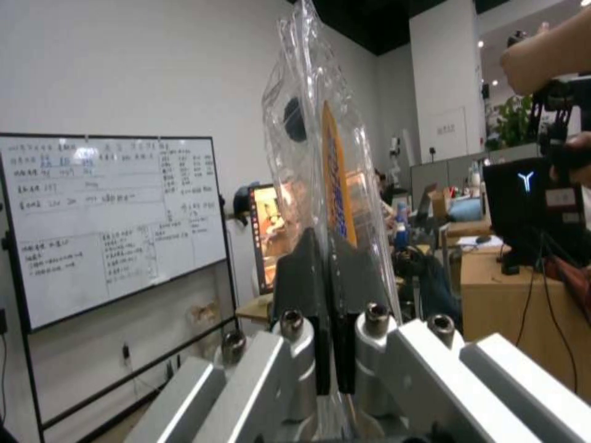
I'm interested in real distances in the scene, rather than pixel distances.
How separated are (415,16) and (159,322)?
5376mm

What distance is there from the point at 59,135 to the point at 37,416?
1295mm

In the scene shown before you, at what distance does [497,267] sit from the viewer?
4.470ft

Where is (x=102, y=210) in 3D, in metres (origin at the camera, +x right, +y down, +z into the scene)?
(-1.298, -0.072, 2.006)

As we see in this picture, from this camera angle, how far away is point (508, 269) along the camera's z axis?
126.6 cm

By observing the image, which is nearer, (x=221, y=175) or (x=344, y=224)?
(x=344, y=224)

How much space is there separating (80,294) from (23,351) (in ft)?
1.209

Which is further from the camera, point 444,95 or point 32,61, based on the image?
point 444,95

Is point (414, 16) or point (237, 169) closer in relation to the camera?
point (237, 169)

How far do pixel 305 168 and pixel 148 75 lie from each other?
8.898 ft

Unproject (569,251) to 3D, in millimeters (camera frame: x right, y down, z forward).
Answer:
(1035, 76, 1120)

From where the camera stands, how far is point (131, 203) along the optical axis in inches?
84.75

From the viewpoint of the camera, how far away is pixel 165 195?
7.710ft

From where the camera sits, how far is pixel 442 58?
498.5 cm

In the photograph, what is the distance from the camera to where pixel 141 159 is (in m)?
2.227

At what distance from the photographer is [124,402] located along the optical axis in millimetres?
2262

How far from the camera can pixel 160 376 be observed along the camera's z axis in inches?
97.81
